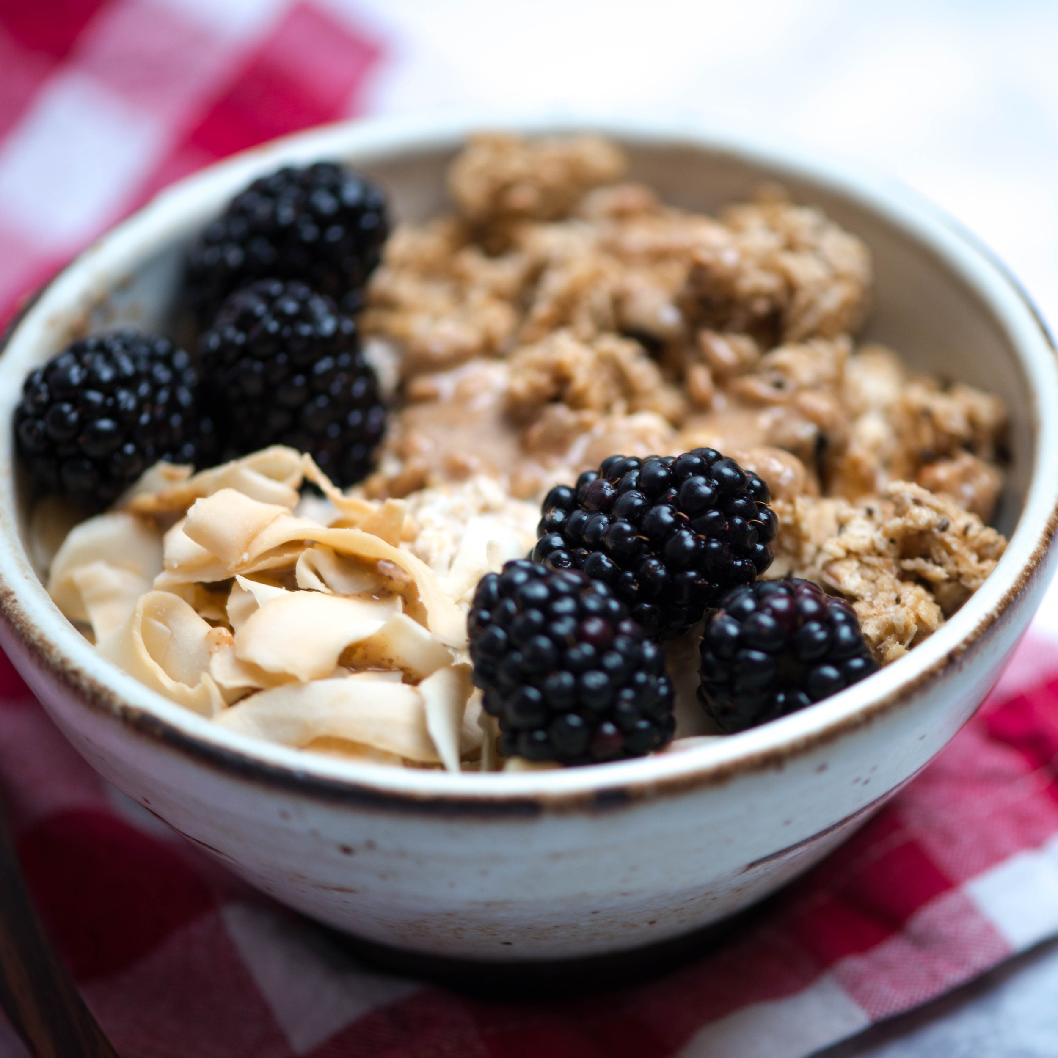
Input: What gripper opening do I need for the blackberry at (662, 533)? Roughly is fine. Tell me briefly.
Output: Approximately 2 centimeters.
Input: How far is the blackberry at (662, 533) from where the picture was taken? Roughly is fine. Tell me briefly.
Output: It's 19 centimeters away.
